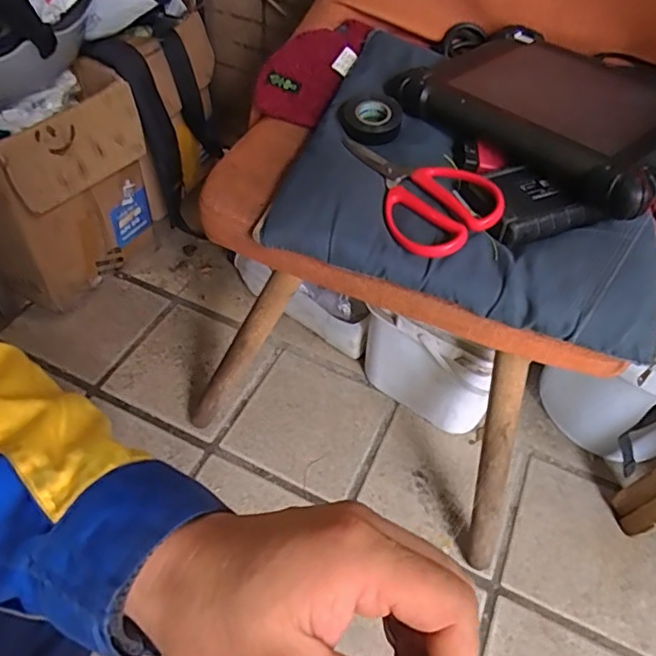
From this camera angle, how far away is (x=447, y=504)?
80.8 centimetres

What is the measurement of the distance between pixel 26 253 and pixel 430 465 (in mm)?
694

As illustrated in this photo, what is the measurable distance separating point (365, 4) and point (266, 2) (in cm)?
40.7

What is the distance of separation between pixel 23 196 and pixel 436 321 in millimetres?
605

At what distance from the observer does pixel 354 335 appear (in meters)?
0.888

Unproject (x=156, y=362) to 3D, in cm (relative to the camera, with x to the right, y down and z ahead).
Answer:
(-27.5, 5.4, 93.1)

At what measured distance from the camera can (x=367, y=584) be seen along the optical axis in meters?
0.223

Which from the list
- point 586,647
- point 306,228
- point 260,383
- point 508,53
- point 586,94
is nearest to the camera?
point 306,228

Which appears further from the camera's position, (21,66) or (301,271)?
(21,66)

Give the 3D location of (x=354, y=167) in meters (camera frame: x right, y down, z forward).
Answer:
(0.026, -0.159, 0.550)

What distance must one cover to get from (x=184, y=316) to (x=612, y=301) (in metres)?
0.718

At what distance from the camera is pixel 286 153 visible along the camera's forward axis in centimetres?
61.2

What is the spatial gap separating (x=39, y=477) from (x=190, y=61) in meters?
0.922

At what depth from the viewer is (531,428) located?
2.943 feet

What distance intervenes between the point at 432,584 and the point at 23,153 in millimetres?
760

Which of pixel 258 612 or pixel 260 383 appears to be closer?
pixel 258 612

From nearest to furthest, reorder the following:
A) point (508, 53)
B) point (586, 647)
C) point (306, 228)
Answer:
point (306, 228)
point (508, 53)
point (586, 647)

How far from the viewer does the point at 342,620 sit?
0.745 feet

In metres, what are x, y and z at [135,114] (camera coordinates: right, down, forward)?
(-0.297, -0.331, 0.866)

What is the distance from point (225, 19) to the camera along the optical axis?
1064 millimetres

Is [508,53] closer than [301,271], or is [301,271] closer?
[301,271]

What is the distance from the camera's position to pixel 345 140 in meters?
0.583

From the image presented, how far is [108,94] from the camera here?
81.8 centimetres
